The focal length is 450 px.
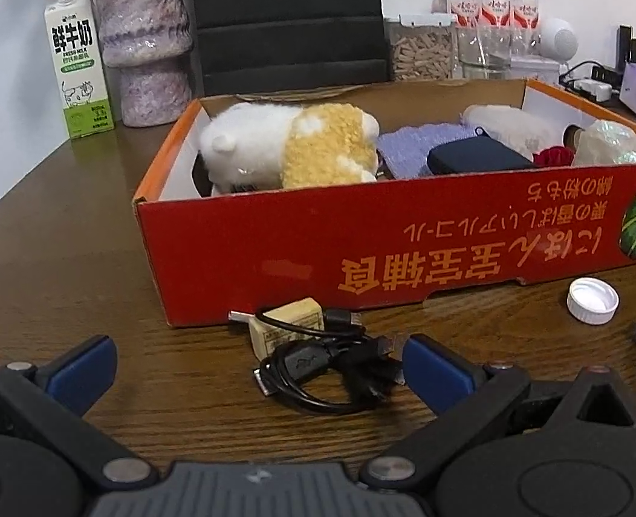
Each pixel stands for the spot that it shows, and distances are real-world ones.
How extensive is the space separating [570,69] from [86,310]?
86.4cm

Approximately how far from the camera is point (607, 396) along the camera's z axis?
0.085 m

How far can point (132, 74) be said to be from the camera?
21.63 inches

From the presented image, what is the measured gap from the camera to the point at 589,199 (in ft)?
0.672

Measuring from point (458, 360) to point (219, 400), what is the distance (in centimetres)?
10.8

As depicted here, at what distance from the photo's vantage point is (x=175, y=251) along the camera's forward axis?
7.61 inches

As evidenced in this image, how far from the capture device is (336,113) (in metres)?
0.273

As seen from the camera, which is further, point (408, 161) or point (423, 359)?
point (408, 161)

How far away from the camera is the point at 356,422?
0.171 m

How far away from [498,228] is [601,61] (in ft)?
2.633

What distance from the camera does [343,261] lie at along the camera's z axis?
206 mm

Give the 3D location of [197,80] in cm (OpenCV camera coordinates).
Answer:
(-17.4, -26.4, 61.6)

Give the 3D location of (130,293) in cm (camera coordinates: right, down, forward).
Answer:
(-11.0, 2.2, 25.1)

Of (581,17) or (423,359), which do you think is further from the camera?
(581,17)

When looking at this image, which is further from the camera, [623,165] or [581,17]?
[581,17]

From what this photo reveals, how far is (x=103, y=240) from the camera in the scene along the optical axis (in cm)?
30.8

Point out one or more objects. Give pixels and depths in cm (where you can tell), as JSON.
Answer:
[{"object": "black cable", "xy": [325, 370]}, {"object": "plush toy", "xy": [295, 146], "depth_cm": 26.6}, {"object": "small beige plug", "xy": [303, 313], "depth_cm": 19.7}]

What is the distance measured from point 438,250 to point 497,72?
492mm
